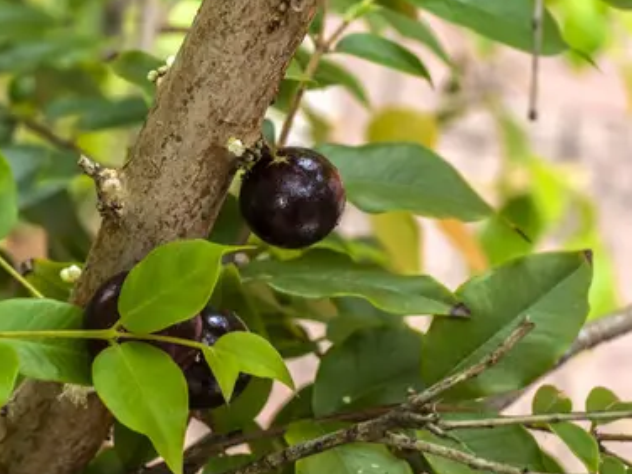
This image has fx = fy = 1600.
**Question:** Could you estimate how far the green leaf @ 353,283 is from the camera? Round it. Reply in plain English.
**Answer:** The range from the camera to the green leaf @ 353,283 is 40 centimetres.

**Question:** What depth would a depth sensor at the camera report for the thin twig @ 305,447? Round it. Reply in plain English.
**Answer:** The camera sees the thin twig @ 305,447 at a depth of 35 centimetres.

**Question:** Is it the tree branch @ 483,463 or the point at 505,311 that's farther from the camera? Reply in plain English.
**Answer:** Comparing the tree branch @ 483,463 with the point at 505,311, the object at greater depth is the point at 505,311.

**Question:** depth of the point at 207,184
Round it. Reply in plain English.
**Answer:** Looking through the camera, the point at 207,184 is about 37 centimetres away.

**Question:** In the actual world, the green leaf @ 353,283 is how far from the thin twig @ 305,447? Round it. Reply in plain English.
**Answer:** A string stretched from the green leaf @ 353,283 to the thin twig @ 305,447 would measure 6 centimetres.

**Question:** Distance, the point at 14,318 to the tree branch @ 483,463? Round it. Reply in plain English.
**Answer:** The tree branch @ 483,463 lies at a distance from the point at 14,318 of about 11 centimetres.

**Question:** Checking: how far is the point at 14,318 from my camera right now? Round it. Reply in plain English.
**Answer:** The distance between the lens and the point at 14,318 is 36 centimetres.

